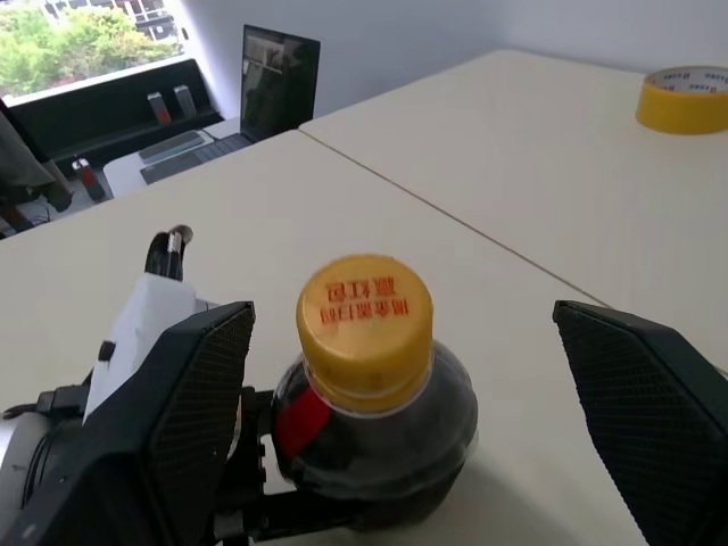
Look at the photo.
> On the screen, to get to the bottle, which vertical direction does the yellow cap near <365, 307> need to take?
down
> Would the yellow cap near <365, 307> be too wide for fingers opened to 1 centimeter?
yep
